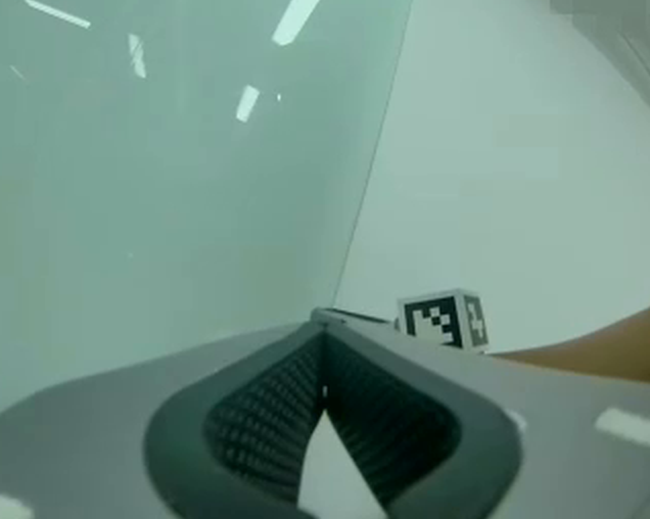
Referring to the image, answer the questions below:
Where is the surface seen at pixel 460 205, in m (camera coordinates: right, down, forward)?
(0.310, -0.113, 0.660)

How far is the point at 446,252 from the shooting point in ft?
2.141

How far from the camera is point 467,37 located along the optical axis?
0.659 meters

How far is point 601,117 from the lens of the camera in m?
0.872

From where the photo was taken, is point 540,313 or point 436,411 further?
point 540,313

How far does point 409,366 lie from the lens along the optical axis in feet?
0.282

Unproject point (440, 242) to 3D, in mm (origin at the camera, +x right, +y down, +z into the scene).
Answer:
(248, -31, 646)

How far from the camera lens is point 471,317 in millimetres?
320

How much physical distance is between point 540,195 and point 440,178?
36.1 centimetres

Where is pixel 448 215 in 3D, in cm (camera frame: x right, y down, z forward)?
(27.3, -8.9, 65.0)

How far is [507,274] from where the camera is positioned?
0.710 m

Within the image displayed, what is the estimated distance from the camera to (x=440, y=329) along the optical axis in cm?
31.8

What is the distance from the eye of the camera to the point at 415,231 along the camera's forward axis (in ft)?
2.057

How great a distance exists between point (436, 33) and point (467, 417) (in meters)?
0.868

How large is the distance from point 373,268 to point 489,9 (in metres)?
0.899

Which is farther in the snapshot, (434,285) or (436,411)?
(434,285)

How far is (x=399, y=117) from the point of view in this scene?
1.978 ft

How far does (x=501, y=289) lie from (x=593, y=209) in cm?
53.0

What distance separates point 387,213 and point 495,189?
0.320m

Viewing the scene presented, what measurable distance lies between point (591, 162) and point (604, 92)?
16.63 inches
